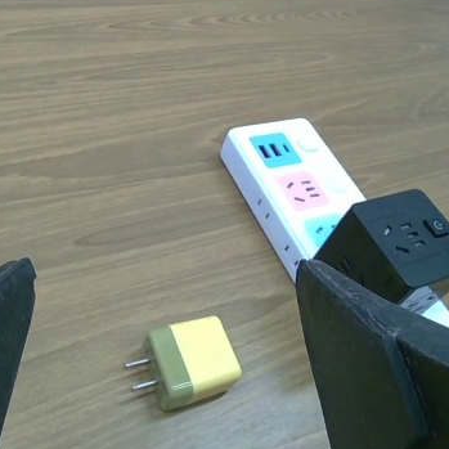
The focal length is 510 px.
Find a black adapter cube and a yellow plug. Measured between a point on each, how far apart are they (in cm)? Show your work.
Black adapter cube: at (394, 242), depth ≈ 27.5 cm
Yellow plug: at (191, 360), depth ≈ 27.3 cm
Gap across the image ≈ 12.9 cm
Depth gap = 27.5 - 27.3 = 0.2 cm
Distance = sqrt(gap across the image^2 + depth gap^2) = sqrt(12.9^2 + 0.2^2) = 12.9 cm
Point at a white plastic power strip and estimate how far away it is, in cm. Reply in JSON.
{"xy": [291, 180], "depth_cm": 37.2}
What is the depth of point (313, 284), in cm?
13.6
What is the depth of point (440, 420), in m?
0.069
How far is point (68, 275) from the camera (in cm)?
31.8
